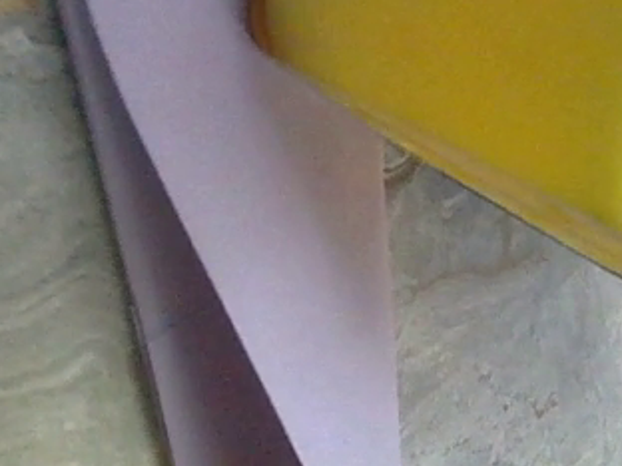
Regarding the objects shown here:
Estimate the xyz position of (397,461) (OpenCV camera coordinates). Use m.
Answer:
(0.012, 0.032, 0.106)

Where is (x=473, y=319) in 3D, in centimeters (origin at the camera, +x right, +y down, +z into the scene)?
(2.7, 1.5, 13.0)

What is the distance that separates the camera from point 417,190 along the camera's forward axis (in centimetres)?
10.9

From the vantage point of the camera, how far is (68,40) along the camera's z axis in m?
0.06

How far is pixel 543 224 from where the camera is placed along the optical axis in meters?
0.09

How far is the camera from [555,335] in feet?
0.54

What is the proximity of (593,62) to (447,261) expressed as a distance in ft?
0.21

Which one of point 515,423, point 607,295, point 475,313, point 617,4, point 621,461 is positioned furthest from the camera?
point 621,461

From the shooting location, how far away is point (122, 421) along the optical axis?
74 millimetres

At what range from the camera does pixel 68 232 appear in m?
0.07

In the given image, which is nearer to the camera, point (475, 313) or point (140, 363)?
point (140, 363)

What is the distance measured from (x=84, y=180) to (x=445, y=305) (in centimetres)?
6.9

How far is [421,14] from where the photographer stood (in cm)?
6.4

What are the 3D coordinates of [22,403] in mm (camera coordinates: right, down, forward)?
(-24, 14, 65)

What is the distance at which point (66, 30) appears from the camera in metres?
0.06

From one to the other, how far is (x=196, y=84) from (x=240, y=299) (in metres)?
0.02

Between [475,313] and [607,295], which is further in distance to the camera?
[607,295]

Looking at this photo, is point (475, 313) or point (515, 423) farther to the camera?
point (515, 423)

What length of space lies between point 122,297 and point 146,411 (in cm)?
1.2

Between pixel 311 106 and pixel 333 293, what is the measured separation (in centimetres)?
2.2

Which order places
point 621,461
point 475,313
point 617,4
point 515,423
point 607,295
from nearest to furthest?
point 617,4
point 475,313
point 515,423
point 607,295
point 621,461

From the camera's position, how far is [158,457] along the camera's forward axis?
0.08m

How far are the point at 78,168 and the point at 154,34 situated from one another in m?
0.01
